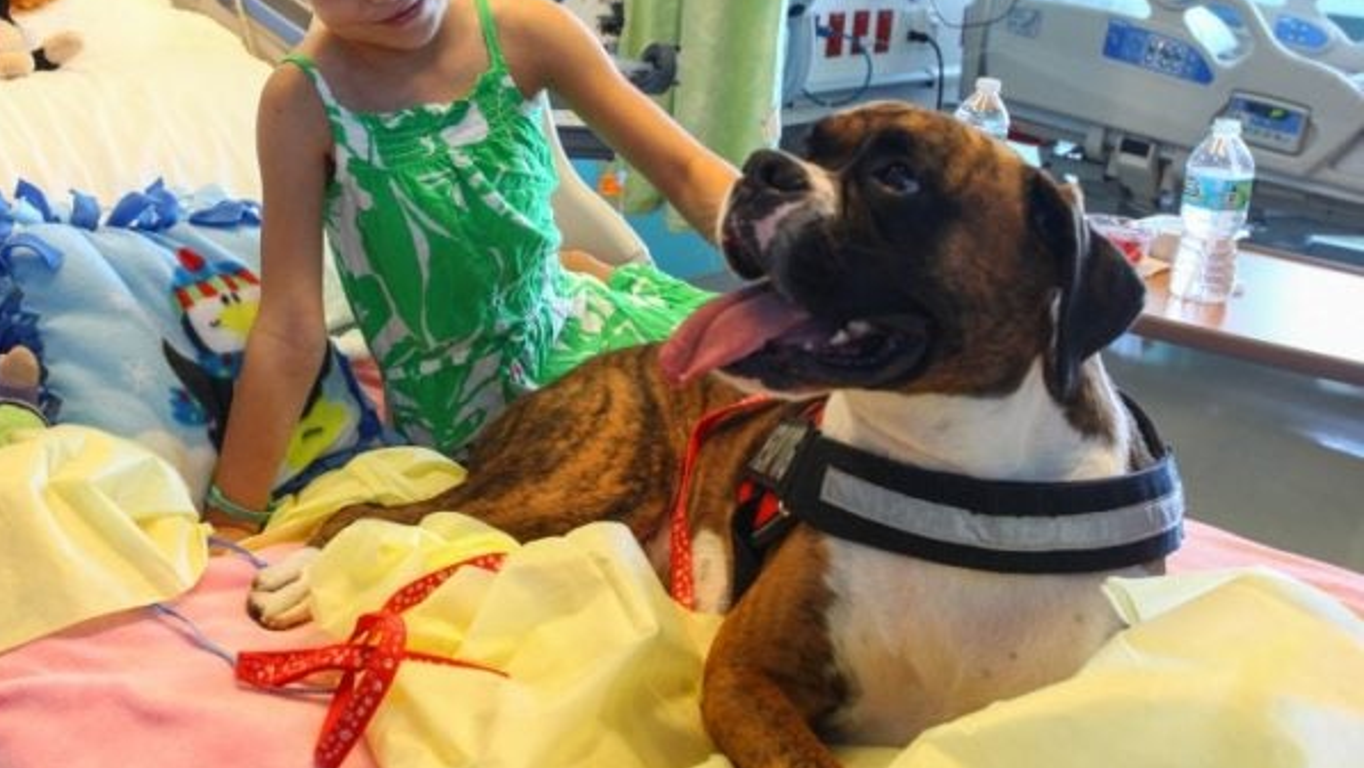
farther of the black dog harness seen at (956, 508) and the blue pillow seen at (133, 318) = the blue pillow
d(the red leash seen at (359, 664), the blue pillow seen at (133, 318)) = 0.6 m
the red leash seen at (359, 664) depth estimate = 1.7 m
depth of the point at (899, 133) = 1.7 m
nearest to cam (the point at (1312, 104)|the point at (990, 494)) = the point at (990, 494)
